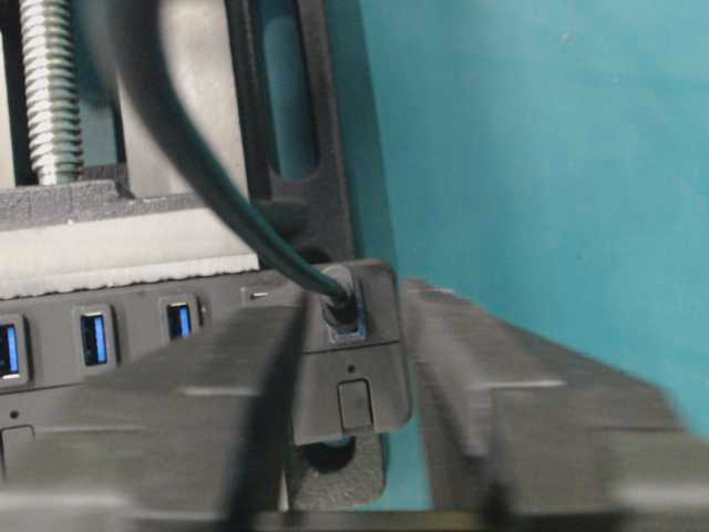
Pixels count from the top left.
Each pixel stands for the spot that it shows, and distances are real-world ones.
From pixel [314, 147] to pixel [403, 477] it is 11 cm.
Taking depth into account, pixel [602, 334] and pixel [175, 26] are 17 cm apart.
In camera coordinates, pixel [403, 477] has a depth of 24 cm.
